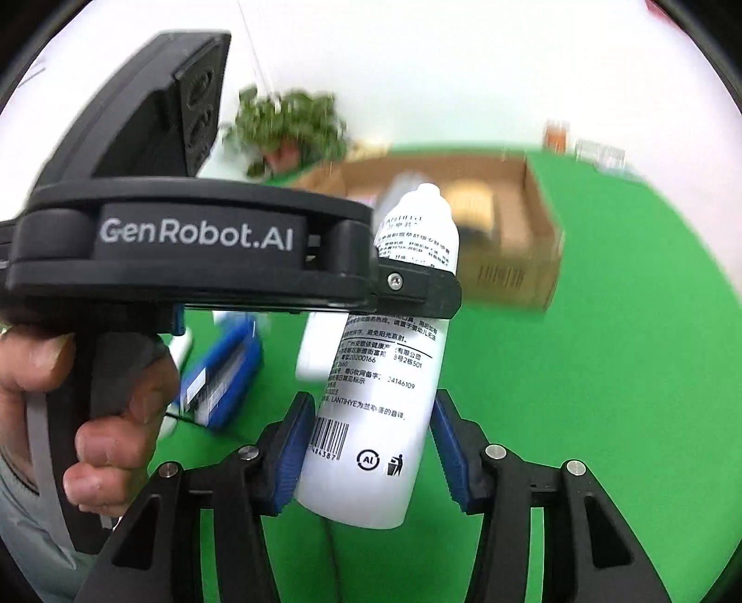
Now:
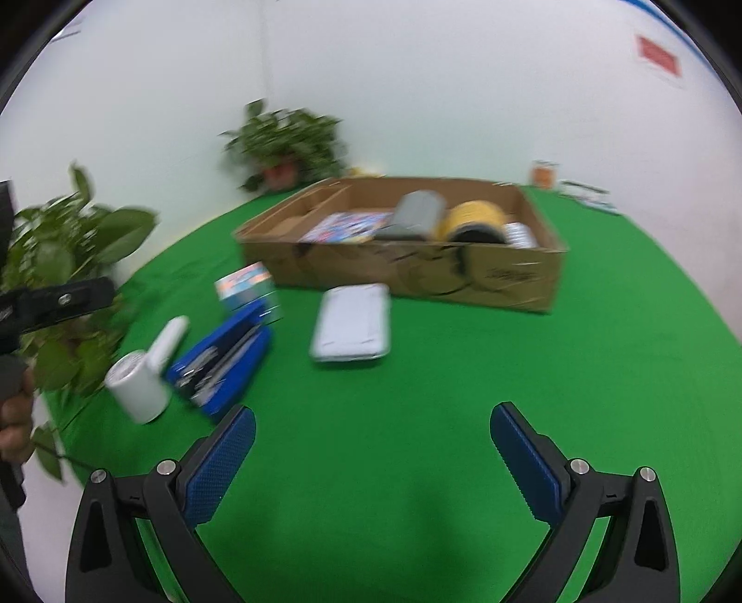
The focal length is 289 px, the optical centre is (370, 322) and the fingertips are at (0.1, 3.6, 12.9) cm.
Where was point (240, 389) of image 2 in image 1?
[236, 407]
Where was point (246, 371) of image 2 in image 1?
[240, 389]
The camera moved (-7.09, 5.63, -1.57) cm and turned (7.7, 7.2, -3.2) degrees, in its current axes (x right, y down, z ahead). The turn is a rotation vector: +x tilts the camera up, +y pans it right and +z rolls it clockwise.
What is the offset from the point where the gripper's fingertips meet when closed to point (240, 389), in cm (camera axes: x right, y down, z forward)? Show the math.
Match in image 1: (236, 407)
Lens distortion: too large to triangulate
Depth by eye ≈ 25.8 cm
Right of the camera ≈ -12.7 cm
Down from the camera ≈ 6.7 cm
Offset = (right, down, depth) − fingertips = (-12.7, 6.7, 25.8) − (0.1, 3.6, 12.9) = (-12.8, 3.1, 12.9) cm
Between the fingers? no
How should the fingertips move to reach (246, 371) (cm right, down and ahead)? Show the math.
Match in image 1: (240, 389)
Lens distortion: too large to triangulate
Depth by eye ≈ 26.1 cm
Right of the camera ≈ -12.1 cm
Down from the camera ≈ 4.8 cm
Offset = (right, down, depth) − fingertips = (-12.1, 4.8, 26.1) − (0.1, 3.6, 12.9) = (-12.2, 1.2, 13.2) cm
Between the fingers? no
